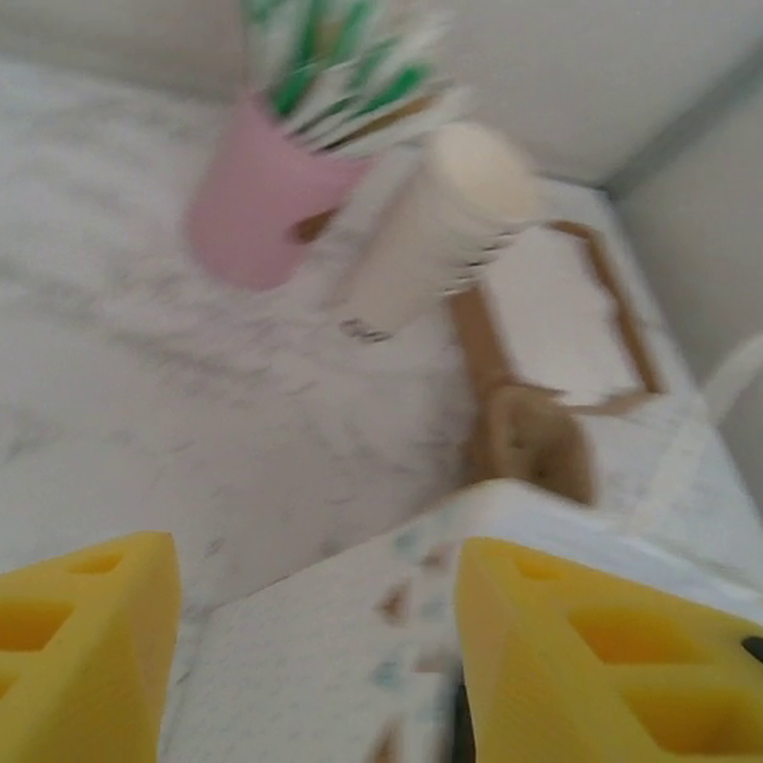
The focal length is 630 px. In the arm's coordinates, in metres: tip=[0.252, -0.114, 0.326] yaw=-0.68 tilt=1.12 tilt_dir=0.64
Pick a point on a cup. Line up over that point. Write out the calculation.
Cup: at (263, 187)
Spot straight below the gripper: (57, 698)
Offset right in the picture ≈ 0.056 m
Offset up in the picture ≈ 0.315 m
Picture right, in the arm's axes = (cos(yaw), sin(yaw)) = (cos(-0.68), sin(-0.68)) = (0.778, -0.629)
Picture up, in the arm's axes = (-sin(yaw), cos(yaw)) = (0.629, 0.778)
Move = offset right × picture right + offset up × picture up = 0.056 × (0.778, -0.629) + 0.315 × (0.629, 0.778) = (0.242, 0.210) m
New position = tip + move = (0.252, -0.114) + (0.242, 0.210) = (0.494, 0.096) m
Length of the move = √(0.242² + 0.210²) = 0.320 m
Lined up already (within 0.02 m)? 0.320 ≥ 0.02, so no
